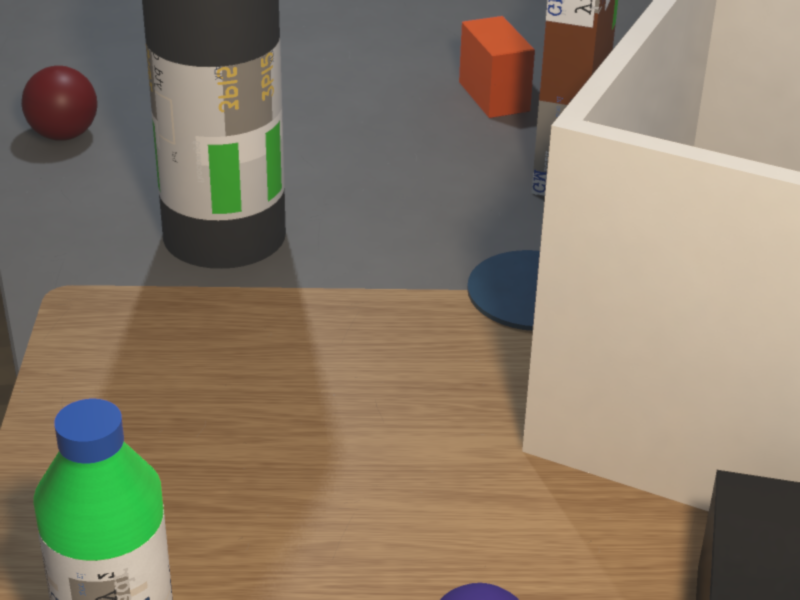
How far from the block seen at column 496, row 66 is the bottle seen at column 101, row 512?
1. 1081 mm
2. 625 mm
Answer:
2
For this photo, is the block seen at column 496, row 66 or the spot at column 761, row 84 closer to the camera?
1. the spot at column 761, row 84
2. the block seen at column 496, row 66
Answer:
1
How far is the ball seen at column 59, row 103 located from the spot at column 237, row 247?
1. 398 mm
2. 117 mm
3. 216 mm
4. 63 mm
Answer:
3
